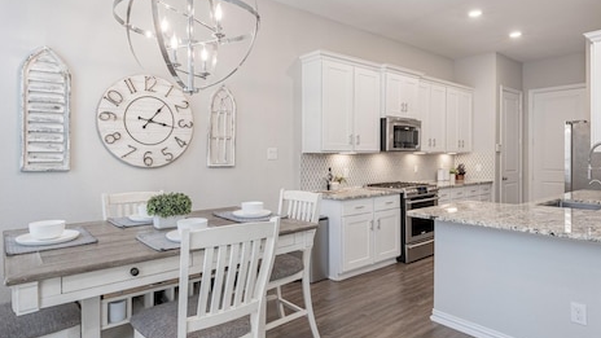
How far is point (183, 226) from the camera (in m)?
2.193
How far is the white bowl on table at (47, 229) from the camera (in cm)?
193.2
